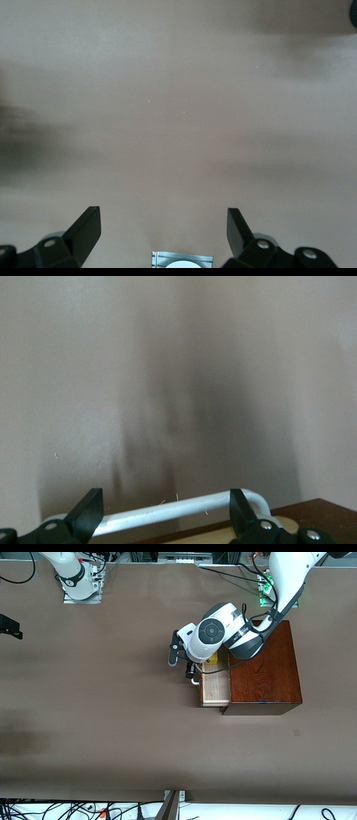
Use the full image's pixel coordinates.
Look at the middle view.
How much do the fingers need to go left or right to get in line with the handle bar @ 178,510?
right by 0.9cm
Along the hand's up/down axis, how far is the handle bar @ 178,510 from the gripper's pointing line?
down by 0.9cm
